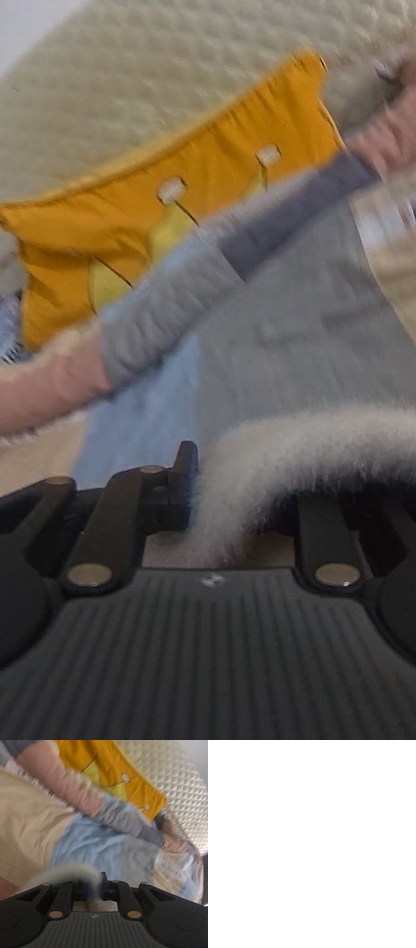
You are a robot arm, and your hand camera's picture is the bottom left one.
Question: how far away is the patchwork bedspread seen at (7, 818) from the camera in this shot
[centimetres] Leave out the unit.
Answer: 17.8

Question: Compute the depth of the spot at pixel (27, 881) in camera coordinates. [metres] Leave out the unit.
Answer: 0.164

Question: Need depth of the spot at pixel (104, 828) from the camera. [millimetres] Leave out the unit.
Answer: 363

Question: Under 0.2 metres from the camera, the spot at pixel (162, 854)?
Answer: Nope.

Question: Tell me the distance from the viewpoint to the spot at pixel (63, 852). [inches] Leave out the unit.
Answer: 9.6

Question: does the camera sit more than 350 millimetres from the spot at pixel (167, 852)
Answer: Yep.

